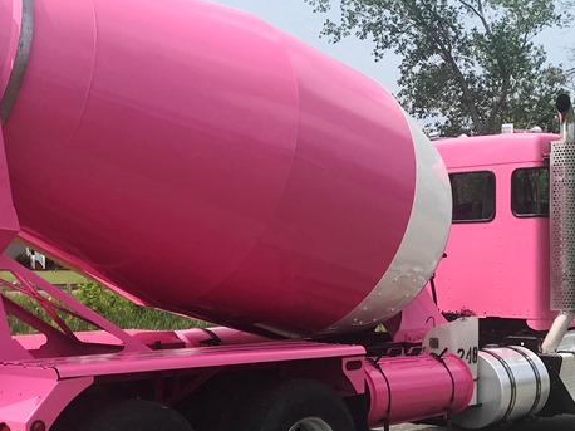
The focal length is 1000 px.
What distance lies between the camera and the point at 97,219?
5.76 meters

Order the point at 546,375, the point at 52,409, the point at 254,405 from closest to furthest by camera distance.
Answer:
the point at 52,409 → the point at 254,405 → the point at 546,375

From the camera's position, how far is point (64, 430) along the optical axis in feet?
16.3

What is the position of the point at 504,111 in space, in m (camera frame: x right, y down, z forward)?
(7.08, -3.40, 34.49)

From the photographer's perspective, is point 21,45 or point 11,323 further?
point 11,323

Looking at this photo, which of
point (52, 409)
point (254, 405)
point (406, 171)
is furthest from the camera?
point (406, 171)

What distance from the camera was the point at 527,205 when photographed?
9.45 m

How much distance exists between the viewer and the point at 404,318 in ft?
26.3

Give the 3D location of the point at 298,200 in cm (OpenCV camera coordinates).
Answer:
(6, -9, 628)

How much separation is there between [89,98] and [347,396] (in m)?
2.68

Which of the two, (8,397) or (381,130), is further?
(381,130)

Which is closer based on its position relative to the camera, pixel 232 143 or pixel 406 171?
pixel 232 143

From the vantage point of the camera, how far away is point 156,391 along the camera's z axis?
18.8ft

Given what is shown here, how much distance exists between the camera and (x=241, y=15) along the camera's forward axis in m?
6.53

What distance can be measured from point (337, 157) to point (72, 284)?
20.8 ft

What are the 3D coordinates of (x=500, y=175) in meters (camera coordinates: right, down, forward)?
(1.94, -0.36, 9.57)

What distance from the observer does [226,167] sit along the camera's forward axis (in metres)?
5.93

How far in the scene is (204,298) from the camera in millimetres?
6645

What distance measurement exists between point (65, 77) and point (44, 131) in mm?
311

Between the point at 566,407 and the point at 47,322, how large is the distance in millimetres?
4700

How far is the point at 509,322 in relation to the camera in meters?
9.45

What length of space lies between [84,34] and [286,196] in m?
1.60

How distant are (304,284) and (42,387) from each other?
2419mm
